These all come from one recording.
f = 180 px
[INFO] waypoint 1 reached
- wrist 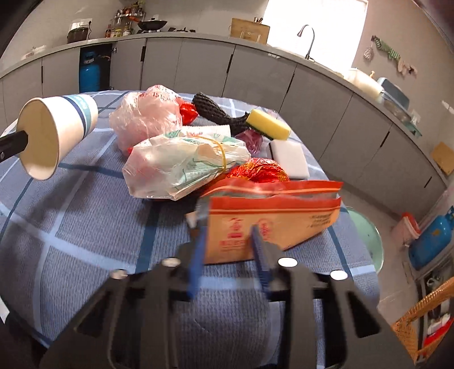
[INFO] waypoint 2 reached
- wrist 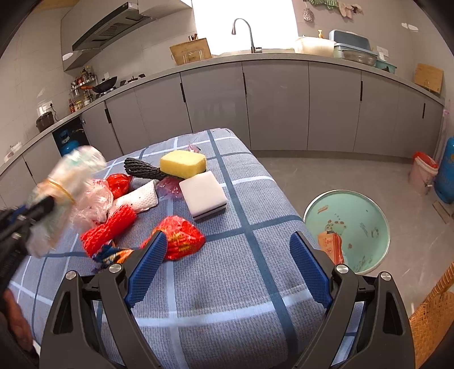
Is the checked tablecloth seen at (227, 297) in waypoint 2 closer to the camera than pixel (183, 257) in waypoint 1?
nope
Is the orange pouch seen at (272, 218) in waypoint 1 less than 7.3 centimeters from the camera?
nope
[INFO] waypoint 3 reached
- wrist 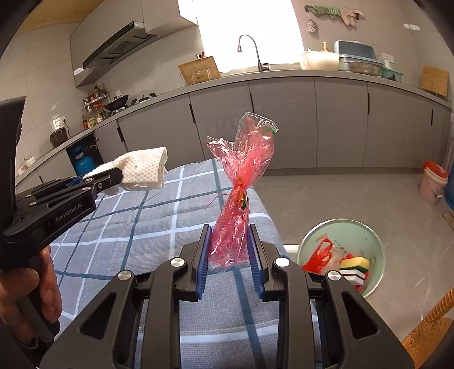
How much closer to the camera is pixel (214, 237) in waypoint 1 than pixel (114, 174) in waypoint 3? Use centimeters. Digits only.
4
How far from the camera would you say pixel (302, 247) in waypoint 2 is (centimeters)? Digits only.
9
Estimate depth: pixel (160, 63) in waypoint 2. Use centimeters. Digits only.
139
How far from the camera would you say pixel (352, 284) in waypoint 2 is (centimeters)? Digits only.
5
